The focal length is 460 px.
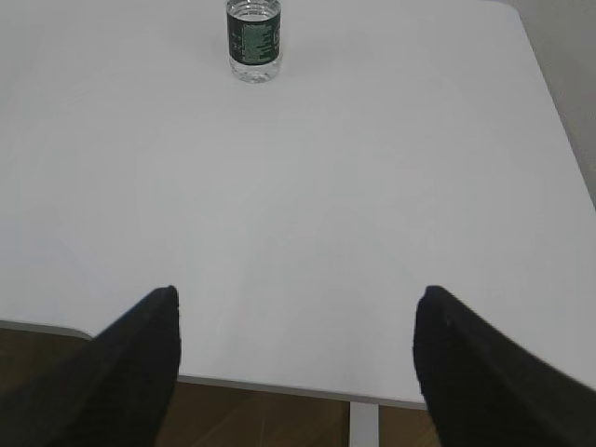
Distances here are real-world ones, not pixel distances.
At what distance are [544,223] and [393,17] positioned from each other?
37.0 centimetres

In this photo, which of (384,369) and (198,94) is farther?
(198,94)

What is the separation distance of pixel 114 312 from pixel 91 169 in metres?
0.16

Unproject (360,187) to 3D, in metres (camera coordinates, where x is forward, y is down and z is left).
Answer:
(0.450, -0.019, -0.060)

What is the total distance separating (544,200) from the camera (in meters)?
0.45

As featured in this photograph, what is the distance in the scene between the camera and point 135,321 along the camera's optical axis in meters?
0.10

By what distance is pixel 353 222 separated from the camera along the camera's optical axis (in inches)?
16.63

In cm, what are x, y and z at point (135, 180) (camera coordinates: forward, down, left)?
(43.7, -2.5, 15.7)

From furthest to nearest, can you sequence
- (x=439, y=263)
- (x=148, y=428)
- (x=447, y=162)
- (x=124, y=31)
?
(x=124, y=31) → (x=447, y=162) → (x=439, y=263) → (x=148, y=428)

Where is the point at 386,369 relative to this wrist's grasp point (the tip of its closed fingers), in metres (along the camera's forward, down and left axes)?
(0.217, 0.094, -0.065)

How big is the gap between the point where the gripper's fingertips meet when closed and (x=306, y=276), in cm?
26.4

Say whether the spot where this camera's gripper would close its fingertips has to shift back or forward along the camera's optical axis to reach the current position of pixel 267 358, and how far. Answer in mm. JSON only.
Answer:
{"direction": "forward", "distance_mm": 215}

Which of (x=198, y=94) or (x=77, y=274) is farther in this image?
(x=198, y=94)

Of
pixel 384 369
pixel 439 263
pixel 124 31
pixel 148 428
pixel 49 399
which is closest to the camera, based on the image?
pixel 49 399

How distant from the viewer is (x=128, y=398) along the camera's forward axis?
86 millimetres

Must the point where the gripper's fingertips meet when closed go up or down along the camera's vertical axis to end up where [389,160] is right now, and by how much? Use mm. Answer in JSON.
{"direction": "up", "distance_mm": 74}

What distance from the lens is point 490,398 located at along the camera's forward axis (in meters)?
0.08

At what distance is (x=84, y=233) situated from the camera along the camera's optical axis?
0.40m

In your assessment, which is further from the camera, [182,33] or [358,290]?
[182,33]

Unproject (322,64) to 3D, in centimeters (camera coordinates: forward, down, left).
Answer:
(57.2, -17.7, -2.8)

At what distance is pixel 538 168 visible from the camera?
48.2cm

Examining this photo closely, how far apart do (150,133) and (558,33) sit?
59.6 cm

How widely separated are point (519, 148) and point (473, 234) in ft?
0.46

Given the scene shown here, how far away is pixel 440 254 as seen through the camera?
40.5 cm

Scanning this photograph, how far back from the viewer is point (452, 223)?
428mm

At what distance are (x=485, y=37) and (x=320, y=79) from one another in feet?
0.85

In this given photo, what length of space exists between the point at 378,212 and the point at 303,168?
3.52 inches
